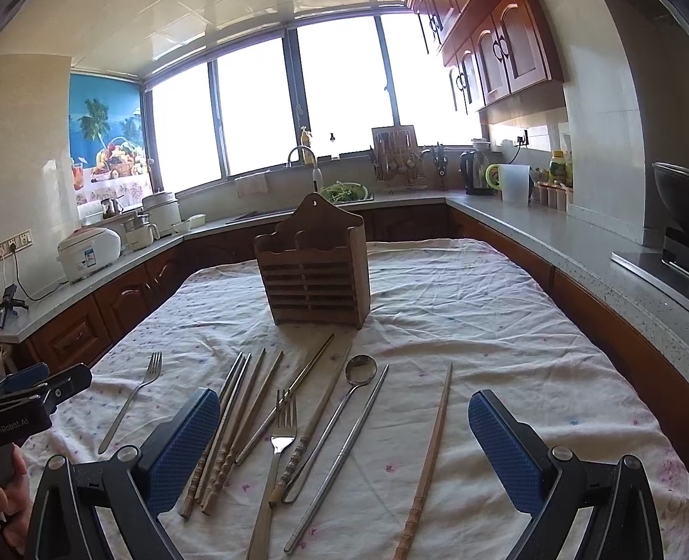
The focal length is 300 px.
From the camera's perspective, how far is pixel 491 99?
1.08 m

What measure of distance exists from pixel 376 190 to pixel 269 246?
1.49 meters

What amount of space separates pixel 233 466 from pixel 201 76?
2.67 metres

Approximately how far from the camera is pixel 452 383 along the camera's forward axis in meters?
0.27

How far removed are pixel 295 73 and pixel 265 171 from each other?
817 mm

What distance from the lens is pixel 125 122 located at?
5.388ft

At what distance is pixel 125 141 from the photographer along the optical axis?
1.68 metres

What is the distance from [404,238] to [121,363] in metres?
1.28

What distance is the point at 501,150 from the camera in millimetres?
1669

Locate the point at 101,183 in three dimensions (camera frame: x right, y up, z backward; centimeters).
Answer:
(-168.8, 72.3, -147.2)

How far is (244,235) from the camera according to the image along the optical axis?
58.36 inches

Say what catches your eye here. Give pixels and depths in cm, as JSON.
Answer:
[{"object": "spoon", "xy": [354, 383], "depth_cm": 29.7}, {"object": "brown wooden utensil holder", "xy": [314, 272], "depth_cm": 39.7}, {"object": "single wooden chopstick", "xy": [426, 465], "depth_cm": 18.8}, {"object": "kettle", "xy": [475, 172], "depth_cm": 130.8}]

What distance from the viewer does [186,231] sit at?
1647mm

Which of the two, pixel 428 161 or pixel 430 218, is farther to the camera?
pixel 428 161

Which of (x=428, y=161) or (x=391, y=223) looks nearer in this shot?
(x=391, y=223)

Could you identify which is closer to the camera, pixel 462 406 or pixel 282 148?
pixel 462 406

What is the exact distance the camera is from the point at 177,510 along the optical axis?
0.514ft

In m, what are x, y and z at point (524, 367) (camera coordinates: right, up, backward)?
(0.192, -0.090, -0.264)
